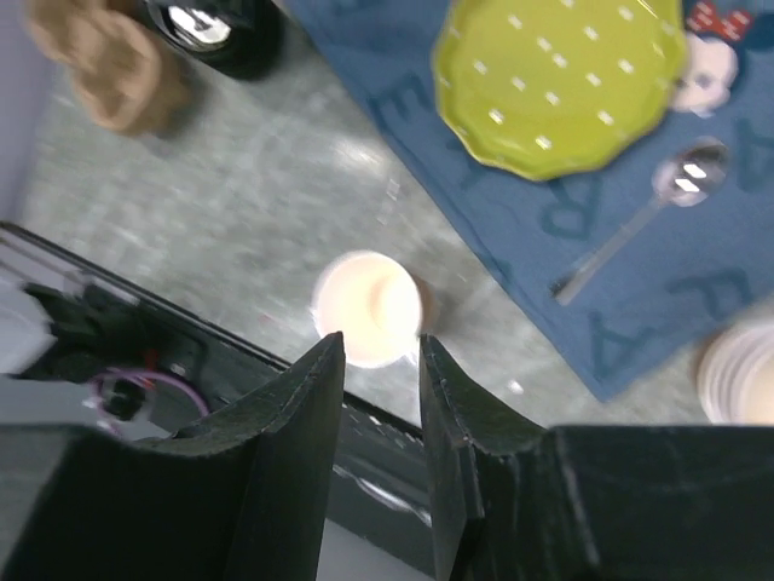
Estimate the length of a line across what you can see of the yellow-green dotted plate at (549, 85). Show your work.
Physical size: about 18.7 cm
Opposite edges: (435, 90), (670, 90)
Apparent size = 670 - 435 = 235 px
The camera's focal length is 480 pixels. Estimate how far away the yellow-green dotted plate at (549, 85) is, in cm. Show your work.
Distance from the camera = focal length * physical size / apparent size = 480 * 18.7 / 235 = 38.2 cm
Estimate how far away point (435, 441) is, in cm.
9.8
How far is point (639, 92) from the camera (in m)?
0.378
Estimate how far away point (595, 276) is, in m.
0.397
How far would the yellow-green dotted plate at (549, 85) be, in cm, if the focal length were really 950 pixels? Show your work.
Distance from the camera = focal length * physical size / apparent size = 950 * 18.7 / 235 = 75.6 cm
